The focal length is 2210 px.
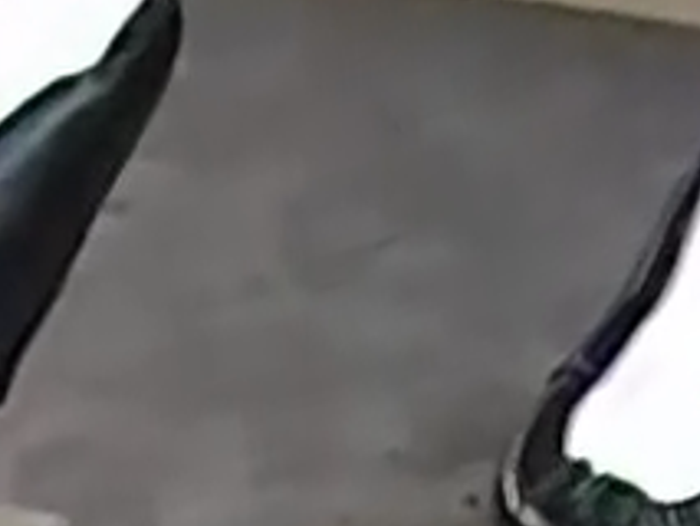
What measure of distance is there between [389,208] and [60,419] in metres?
0.257

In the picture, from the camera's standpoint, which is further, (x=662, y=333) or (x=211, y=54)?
(x=211, y=54)

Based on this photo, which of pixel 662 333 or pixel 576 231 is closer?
pixel 662 333

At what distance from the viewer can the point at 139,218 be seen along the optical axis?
3.311 ft

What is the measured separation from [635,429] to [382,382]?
36.1 centimetres

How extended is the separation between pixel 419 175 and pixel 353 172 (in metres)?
0.039

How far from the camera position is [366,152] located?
1.123m

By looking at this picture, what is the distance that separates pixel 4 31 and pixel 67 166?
0.062 metres

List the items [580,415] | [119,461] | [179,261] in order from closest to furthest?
[580,415]
[119,461]
[179,261]

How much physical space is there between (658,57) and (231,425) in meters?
0.358

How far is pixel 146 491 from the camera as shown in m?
0.850

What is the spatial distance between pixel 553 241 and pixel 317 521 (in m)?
0.228

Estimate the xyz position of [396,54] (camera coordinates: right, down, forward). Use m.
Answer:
(0.024, -0.108, 1.157)

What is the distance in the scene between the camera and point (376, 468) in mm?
871

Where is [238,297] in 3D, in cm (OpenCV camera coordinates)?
(-5.0, 1.6, 99.4)

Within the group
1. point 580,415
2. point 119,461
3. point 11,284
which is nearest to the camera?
point 580,415

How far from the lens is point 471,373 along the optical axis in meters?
0.994

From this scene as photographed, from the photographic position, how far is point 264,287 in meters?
0.990

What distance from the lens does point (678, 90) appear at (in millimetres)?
1093

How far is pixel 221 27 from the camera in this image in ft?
3.556

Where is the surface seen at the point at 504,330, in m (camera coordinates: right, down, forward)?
(0.070, 0.031, 1.006)

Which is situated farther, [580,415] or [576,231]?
[576,231]

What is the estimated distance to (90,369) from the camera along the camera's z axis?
94.5 cm
